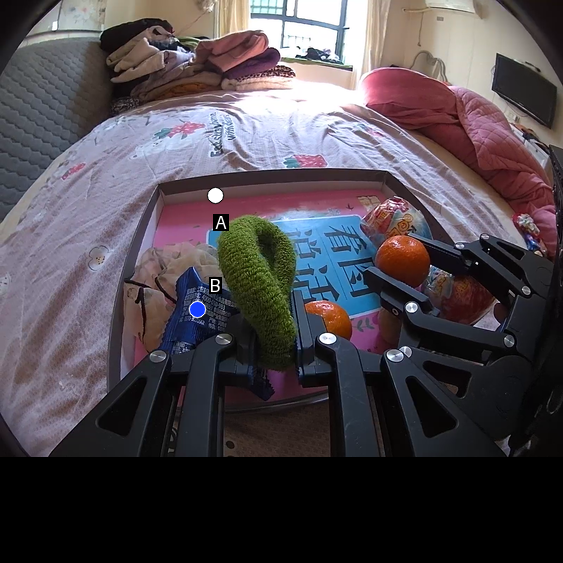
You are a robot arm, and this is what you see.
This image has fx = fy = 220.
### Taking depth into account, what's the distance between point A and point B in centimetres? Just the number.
16.8

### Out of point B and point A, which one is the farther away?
point A

